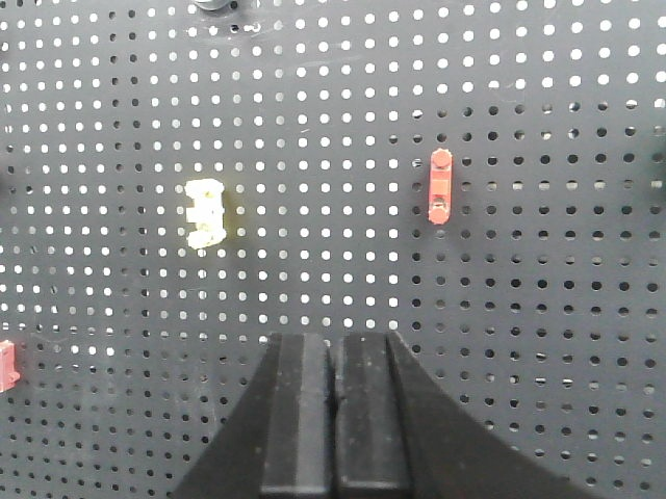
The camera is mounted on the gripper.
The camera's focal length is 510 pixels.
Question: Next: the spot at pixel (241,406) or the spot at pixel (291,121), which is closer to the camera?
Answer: Between the spot at pixel (291,121) and the spot at pixel (241,406), the nearer to the camera turns out to be the spot at pixel (241,406).

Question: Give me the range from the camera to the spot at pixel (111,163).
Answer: Seen from the camera, the spot at pixel (111,163) lies at a depth of 39.6cm.

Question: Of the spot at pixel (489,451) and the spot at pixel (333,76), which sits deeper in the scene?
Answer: Ranking the spot at pixel (489,451) and the spot at pixel (333,76) by depth, the farther comes out as the spot at pixel (333,76).

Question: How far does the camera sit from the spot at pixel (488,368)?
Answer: Relative to the camera, the spot at pixel (488,368) sits at a depth of 35.0cm.

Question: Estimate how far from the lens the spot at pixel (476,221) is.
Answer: The range from the camera to the spot at pixel (476,221) is 34.2cm.

